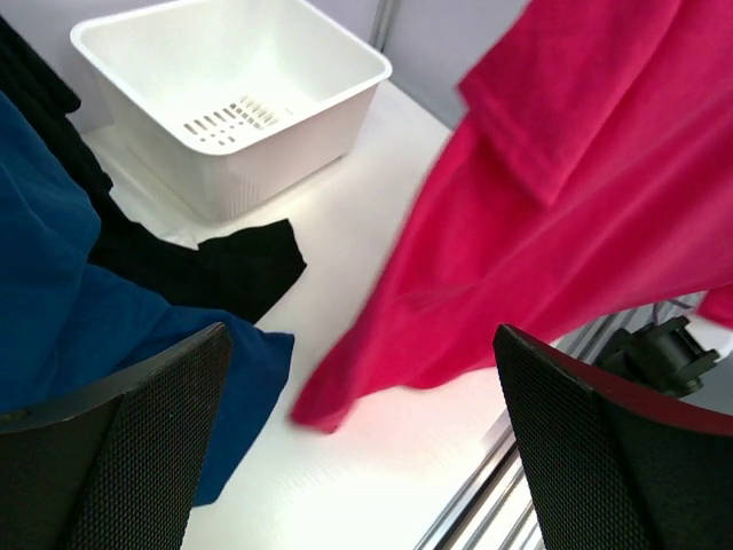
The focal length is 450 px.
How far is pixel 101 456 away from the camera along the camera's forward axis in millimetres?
77

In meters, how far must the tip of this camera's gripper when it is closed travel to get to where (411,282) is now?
0.187

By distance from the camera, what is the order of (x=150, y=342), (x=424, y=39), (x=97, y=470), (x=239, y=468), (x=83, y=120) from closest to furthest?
(x=97, y=470)
(x=150, y=342)
(x=239, y=468)
(x=83, y=120)
(x=424, y=39)

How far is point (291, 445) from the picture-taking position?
0.491 m

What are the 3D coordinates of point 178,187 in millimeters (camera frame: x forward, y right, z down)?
(595, -255, -123)

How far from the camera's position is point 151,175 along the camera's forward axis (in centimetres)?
64.3

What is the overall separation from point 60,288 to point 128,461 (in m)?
0.255

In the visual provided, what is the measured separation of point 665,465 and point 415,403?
0.504 metres

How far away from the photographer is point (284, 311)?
578 millimetres

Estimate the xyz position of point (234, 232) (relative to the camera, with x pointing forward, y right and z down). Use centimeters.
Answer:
(62.6, -18.8, -6.6)

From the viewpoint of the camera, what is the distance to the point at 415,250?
316 millimetres

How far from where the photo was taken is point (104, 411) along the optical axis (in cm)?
7.9

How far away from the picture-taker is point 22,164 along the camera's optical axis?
26.2cm

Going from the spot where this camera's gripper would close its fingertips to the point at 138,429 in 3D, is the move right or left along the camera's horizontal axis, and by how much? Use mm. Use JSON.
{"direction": "left", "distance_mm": 45}

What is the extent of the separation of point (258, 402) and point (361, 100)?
433 mm

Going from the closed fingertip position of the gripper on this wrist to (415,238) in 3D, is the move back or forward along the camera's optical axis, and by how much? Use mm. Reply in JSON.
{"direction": "forward", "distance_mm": 163}

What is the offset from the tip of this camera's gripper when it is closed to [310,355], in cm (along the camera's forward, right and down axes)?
(40.4, -6.9, 7.6)

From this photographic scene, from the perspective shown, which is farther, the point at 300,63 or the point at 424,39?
the point at 424,39

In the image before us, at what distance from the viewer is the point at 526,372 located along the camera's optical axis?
0.121 meters

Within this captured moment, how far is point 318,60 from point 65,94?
0.407 meters

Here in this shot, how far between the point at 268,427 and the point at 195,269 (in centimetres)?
19.8

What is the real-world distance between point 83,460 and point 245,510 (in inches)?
17.05

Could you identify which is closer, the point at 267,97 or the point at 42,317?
the point at 42,317

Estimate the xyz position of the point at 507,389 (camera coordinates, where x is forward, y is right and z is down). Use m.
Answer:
(0.136, 0.043, 0.034)

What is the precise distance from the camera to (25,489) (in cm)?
6.0

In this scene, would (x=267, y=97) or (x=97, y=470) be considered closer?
(x=97, y=470)

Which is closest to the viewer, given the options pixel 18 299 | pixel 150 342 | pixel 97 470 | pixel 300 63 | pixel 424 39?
pixel 97 470
